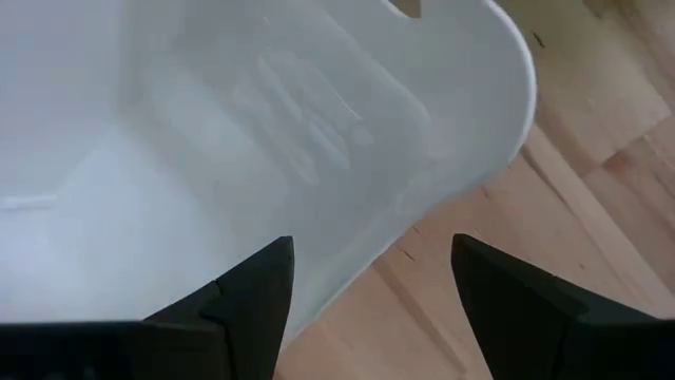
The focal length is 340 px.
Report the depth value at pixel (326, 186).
~16 cm

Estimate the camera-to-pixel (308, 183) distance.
~16 cm

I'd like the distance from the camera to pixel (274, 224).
~16 cm

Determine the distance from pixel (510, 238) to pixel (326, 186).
~8 cm

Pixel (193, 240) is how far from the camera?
~17 cm

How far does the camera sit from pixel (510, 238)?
~15 cm

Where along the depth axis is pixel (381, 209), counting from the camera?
~16 cm

